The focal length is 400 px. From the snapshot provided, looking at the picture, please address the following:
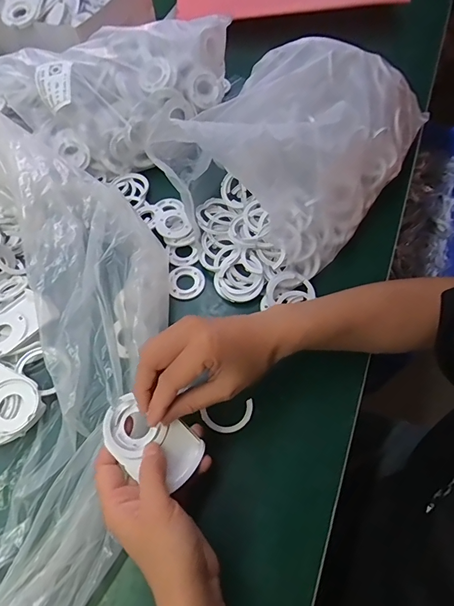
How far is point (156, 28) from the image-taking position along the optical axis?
1.641 ft

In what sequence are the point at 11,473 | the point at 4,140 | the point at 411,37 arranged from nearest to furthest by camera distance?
the point at 11,473 → the point at 4,140 → the point at 411,37

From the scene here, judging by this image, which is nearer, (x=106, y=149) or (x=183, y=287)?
(x=183, y=287)

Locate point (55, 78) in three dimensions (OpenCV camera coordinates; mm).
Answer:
(-215, -280, 497)

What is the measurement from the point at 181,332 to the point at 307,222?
0.22 m

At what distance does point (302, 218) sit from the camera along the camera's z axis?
0.45 m

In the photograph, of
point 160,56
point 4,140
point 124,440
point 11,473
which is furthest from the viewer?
point 160,56

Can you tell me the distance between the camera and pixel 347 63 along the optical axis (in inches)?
18.59

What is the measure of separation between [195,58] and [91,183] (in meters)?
0.21

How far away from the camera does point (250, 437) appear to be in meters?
0.38

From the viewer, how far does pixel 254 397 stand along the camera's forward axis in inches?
15.47

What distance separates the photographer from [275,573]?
320mm

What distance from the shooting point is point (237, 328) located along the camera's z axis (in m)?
0.33

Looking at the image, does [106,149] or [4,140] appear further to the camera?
[106,149]

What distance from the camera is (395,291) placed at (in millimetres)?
383

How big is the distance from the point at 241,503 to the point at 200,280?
236 millimetres

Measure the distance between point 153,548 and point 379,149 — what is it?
455mm

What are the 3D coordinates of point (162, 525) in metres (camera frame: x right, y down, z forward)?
(-0.045, 0.156, 0.278)

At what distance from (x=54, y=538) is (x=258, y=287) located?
0.30 metres

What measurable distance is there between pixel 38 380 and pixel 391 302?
360 millimetres

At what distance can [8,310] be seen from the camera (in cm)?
43.8

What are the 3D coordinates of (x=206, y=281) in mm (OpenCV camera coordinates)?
(-25, -25, 465)

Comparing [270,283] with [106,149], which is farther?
[106,149]
